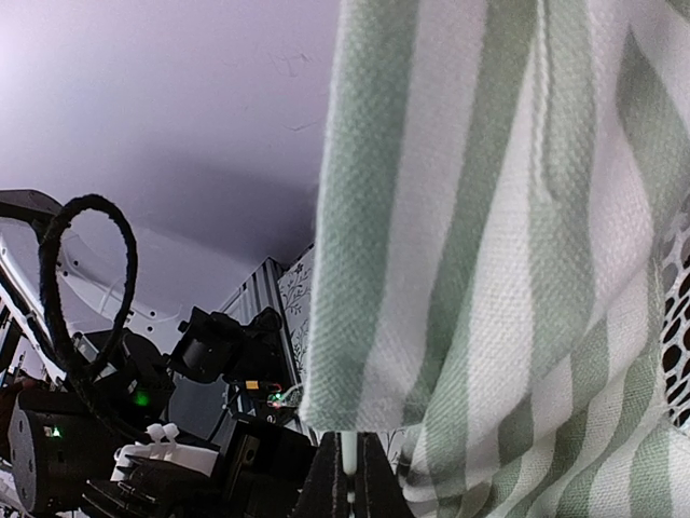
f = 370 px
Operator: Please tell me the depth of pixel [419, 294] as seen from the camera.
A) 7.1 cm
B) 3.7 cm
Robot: A
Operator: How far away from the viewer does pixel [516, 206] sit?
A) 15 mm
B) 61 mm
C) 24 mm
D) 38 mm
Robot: B
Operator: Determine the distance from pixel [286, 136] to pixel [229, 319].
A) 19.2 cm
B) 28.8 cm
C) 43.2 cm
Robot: B
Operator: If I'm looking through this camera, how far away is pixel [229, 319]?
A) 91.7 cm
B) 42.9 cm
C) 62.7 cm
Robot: B
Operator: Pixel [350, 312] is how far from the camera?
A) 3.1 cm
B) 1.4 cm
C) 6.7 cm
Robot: C
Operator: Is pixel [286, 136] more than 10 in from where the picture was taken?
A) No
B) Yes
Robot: B
